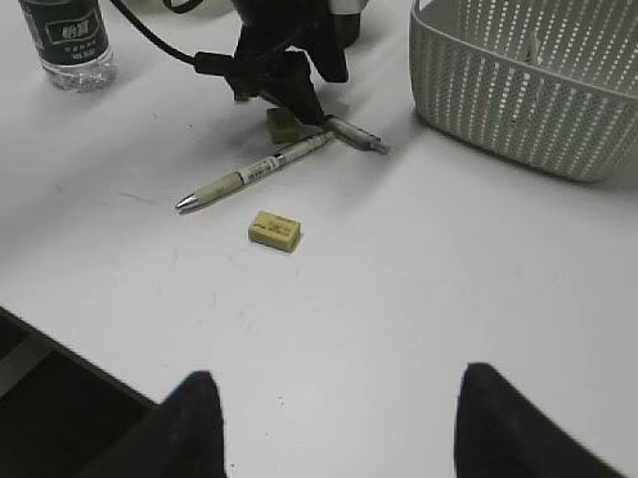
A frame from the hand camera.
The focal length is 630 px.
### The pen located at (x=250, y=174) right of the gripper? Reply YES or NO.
NO

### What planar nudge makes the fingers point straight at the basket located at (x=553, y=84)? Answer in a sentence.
Translate 6.0 inches right and 0.7 inches up.

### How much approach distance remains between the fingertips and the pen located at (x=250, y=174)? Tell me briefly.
Roughly 14.6 inches.

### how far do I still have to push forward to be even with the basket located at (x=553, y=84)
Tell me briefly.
Close to 13.8 inches.

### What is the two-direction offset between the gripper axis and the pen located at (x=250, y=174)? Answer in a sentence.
You'd move 2.5 inches left and 1.9 inches down.

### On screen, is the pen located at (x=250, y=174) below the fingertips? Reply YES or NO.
NO.

